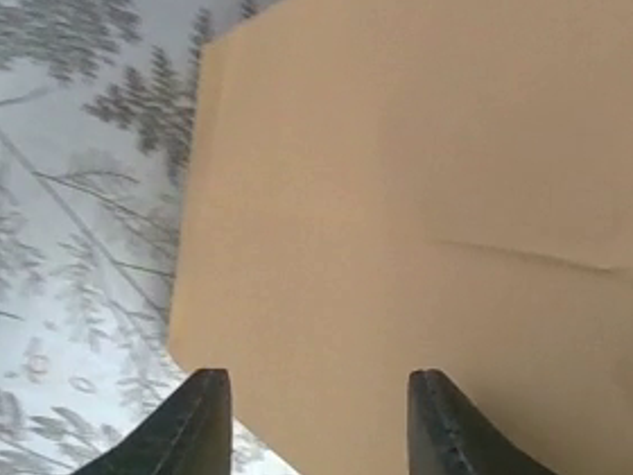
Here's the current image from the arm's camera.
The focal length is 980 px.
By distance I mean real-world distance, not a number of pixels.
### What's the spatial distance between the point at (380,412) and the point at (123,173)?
18.7 centimetres.

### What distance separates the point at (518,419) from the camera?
14.0 centimetres.

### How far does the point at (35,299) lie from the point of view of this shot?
33.4 centimetres.

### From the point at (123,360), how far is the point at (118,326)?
1.2 centimetres.

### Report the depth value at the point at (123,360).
34.6 centimetres.

